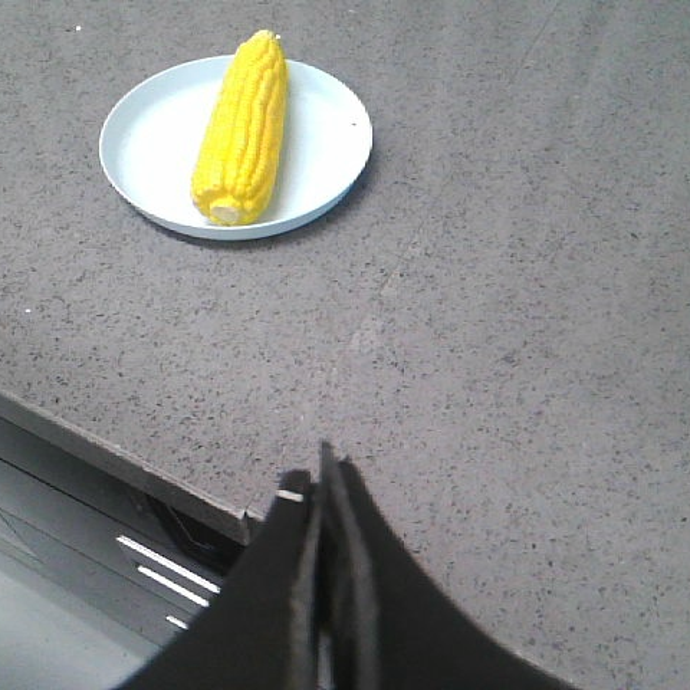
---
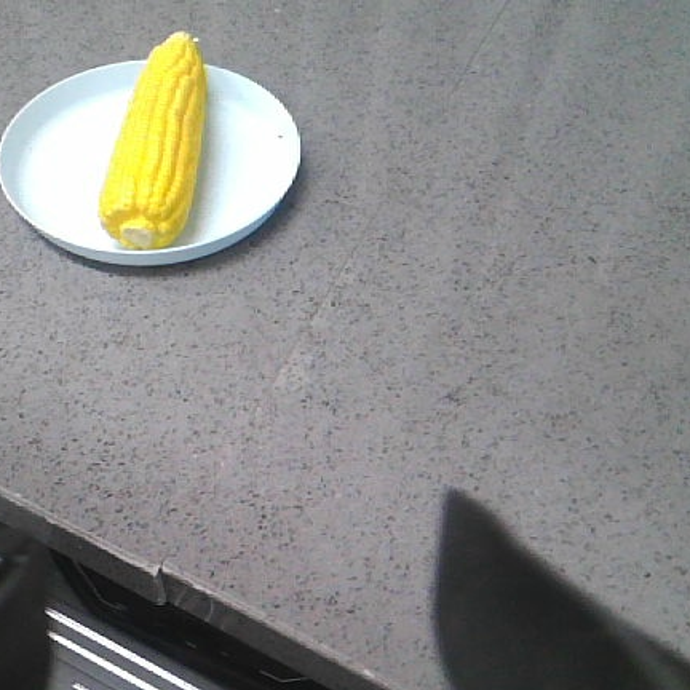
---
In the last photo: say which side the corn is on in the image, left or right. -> Left.
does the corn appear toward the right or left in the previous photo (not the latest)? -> Left.
